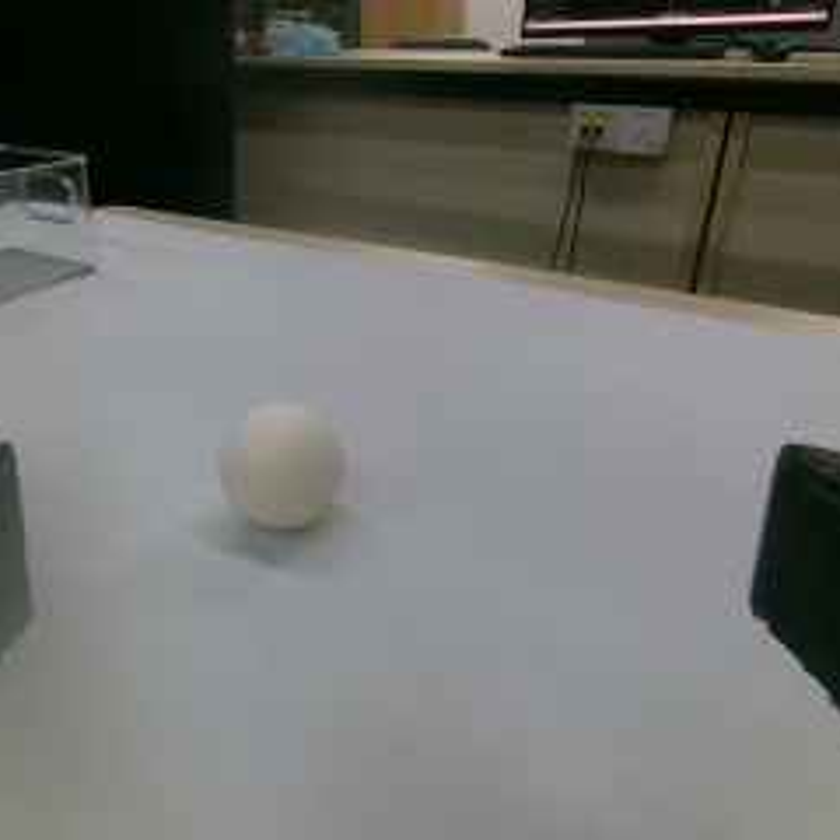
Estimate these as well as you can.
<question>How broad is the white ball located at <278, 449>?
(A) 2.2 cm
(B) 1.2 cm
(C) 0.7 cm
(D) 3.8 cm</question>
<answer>D</answer>
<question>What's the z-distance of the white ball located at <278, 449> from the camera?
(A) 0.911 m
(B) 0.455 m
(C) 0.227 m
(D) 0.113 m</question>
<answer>C</answer>
